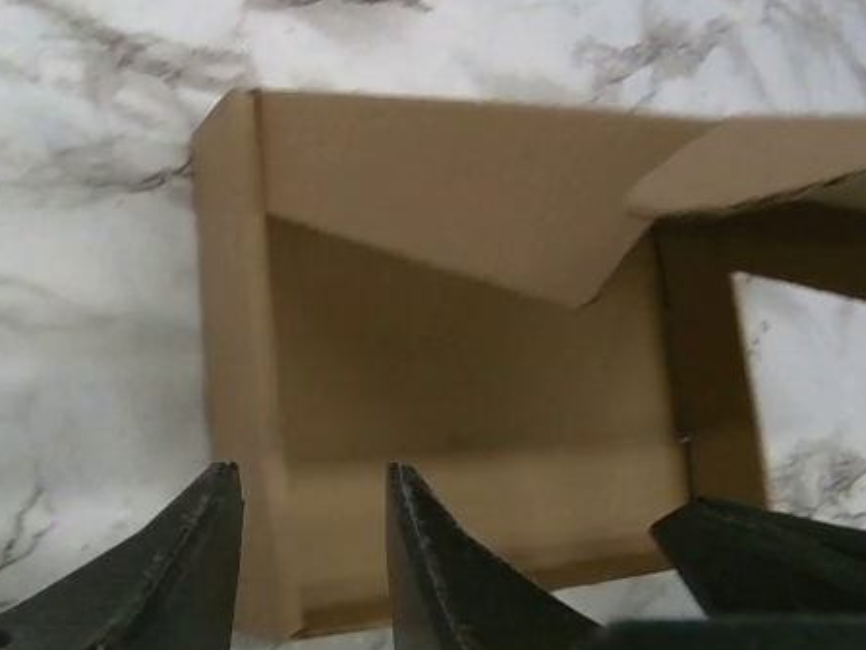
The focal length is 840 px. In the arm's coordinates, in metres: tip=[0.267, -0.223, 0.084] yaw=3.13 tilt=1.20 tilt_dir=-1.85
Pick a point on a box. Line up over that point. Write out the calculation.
Box: pixel (472, 258)
Where the gripper would land: (161, 511)
Offset right in the image ≈ 0.011 m
Offset up in the image ≈ 0.034 m
Image right, in the arm's axes = (cos(yaw), sin(yaw)) = (cos(3.13), sin(3.13)) = (-1.000, 0.012)
Image up, in the arm's axes = (-sin(yaw), cos(yaw)) = (-0.012, -1.000)
Move = offset right × image right + offset up × image up = 0.011 × (-1.000, 0.012) + 0.034 × (-0.012, -1.000) = (-0.011, -0.034) m
Target = tip + move = (0.267, -0.223) + (-0.011, -0.034) = (0.256, -0.257) m
Length of the move = √((-0.011)² + (-0.034)²) = 0.036 m
Lined up before moving (within 0.02 m)? 0.036 ≥ 0.02, so no
